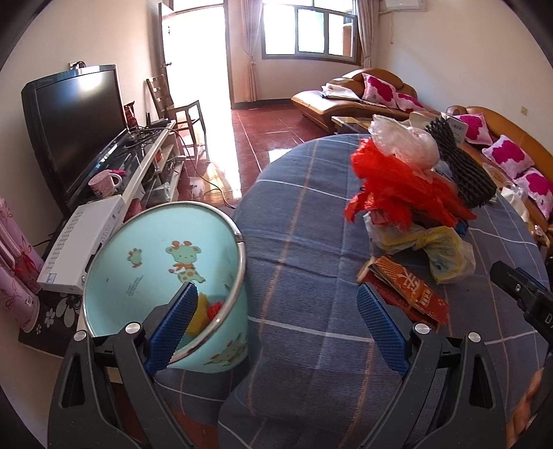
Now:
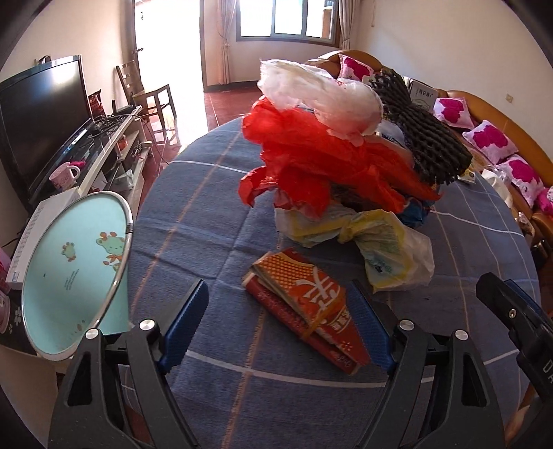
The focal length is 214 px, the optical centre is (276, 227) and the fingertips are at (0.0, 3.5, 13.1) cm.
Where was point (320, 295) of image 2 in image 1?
[411, 284]
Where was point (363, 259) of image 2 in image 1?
[428, 261]
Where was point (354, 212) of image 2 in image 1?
[423, 228]
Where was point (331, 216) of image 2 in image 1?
[409, 231]
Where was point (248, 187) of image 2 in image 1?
[354, 209]
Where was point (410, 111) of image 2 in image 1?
[456, 153]
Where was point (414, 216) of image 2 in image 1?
[459, 230]
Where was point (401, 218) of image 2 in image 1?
[455, 231]
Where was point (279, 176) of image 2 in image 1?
[383, 202]
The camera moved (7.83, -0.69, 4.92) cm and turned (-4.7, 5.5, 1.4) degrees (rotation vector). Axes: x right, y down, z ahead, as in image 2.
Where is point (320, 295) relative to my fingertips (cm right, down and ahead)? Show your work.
Same point in image 1: (411, 284)
Lens distortion: too large to triangulate
Depth ≈ 12.4 cm
Right of the camera ≈ 2.7 cm
Down from the camera ≈ 4.2 cm
From the fingertips = (right, down, depth) - fingertips = (2.7, 4.2, 12.4) - (0.0, 3.5, 13.1) = (2.7, 0.7, -0.7) cm
Between the fingers? maybe
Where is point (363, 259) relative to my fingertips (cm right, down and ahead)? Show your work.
Same point in image 1: (428, 261)
Lens distortion: too large to triangulate
Depth ≈ 16.2 cm
Right of the camera ≈ 7.0 cm
Down from the camera ≈ 2.6 cm
From the fingertips = (right, down, depth) - fingertips = (7.0, 2.6, 16.2) - (0.0, 3.5, 13.1) = (7.0, -0.9, 3.1) cm
Between the fingers? no
